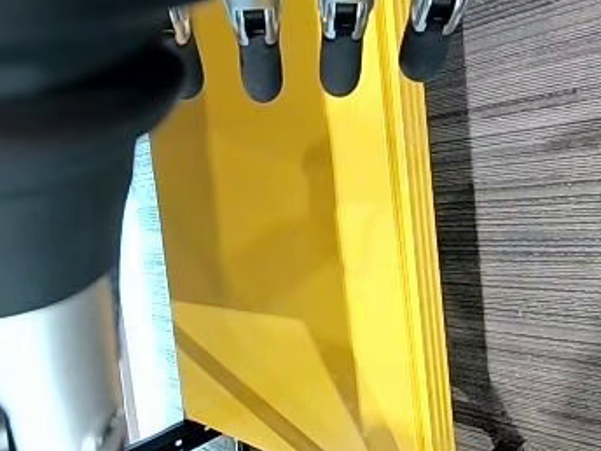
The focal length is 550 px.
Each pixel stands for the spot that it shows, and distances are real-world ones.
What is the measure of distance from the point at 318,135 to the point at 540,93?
0.704 ft

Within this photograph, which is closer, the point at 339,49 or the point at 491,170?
the point at 339,49

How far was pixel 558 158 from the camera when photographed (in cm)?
50.1

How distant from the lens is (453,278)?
1.961 ft

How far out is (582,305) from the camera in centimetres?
51.4

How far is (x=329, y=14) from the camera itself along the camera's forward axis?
0.151 m

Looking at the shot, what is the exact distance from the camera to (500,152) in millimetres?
535

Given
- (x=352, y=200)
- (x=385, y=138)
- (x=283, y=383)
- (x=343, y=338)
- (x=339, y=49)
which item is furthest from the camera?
(x=283, y=383)

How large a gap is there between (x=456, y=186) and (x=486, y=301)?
0.412 ft

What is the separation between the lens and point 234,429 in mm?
688

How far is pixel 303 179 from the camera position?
0.509 meters

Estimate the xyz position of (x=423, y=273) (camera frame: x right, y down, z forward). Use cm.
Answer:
(9.9, 3.8, 43.9)

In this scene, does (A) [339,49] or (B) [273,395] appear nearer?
(A) [339,49]

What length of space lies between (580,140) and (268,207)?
0.302 meters

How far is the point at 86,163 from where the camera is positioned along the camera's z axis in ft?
0.190

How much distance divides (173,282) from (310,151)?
1.117 feet

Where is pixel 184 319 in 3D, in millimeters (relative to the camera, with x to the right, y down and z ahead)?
(-153, 122, 744)

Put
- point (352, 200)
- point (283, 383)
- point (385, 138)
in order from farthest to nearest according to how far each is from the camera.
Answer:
point (283, 383) → point (352, 200) → point (385, 138)

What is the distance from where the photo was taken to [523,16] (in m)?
0.497

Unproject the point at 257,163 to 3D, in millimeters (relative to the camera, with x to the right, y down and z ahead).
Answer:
(-44, -64, 558)

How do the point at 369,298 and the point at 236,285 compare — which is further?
the point at 236,285

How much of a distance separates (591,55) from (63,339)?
0.517 metres

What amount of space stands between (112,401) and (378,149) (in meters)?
0.368
